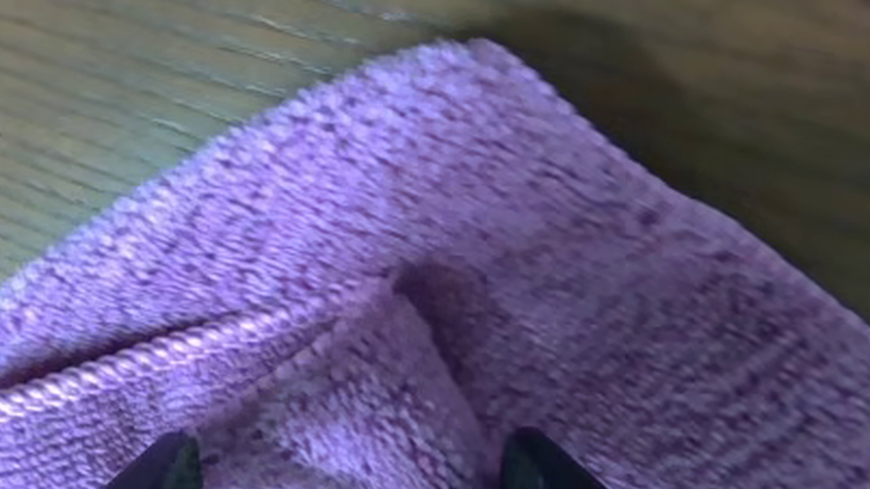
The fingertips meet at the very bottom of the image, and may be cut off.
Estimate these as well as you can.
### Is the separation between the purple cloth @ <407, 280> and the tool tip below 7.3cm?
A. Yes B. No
A

